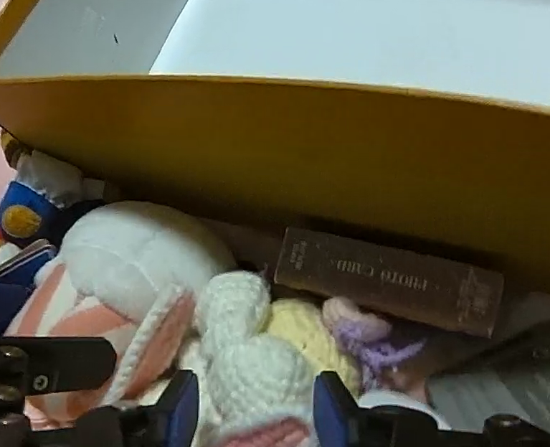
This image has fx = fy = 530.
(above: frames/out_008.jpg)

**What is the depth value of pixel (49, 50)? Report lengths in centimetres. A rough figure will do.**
25 centimetres

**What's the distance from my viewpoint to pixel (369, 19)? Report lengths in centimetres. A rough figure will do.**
27 centimetres

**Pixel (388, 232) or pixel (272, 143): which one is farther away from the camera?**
pixel (388, 232)

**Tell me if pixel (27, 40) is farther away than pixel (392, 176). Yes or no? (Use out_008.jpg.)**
yes

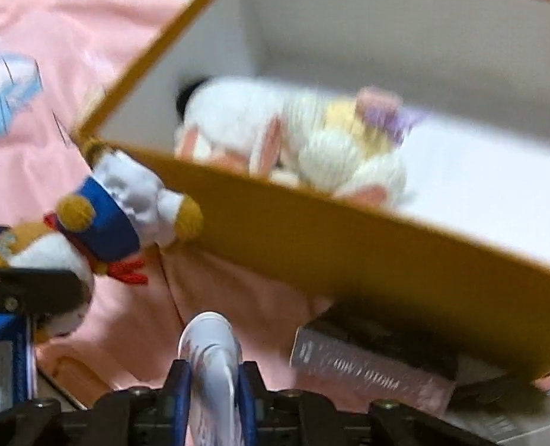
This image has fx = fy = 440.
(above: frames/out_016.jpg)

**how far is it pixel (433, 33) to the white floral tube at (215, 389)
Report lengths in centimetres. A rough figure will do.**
29 centimetres

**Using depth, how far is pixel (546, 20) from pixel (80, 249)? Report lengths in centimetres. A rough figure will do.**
31 centimetres

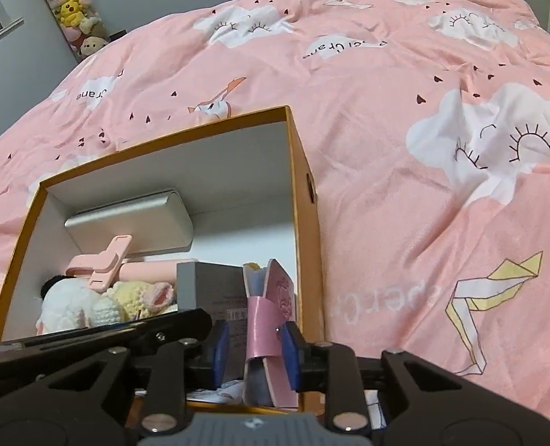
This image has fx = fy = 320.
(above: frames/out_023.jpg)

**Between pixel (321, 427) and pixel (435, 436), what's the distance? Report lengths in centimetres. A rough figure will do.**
2 centimetres

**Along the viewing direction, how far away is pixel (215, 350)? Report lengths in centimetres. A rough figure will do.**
10 centimetres

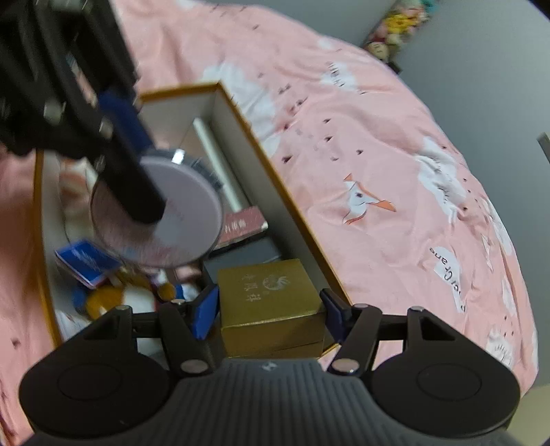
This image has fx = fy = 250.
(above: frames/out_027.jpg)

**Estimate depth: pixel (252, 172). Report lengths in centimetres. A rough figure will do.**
24 centimetres

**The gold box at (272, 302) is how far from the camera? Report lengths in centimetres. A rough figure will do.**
12 centimetres

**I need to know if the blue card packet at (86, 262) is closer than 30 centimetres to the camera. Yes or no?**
yes

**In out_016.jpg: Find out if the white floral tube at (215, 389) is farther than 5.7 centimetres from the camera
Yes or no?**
yes

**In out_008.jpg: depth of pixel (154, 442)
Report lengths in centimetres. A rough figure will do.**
9 centimetres

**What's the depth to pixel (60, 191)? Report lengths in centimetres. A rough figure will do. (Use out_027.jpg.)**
19 centimetres

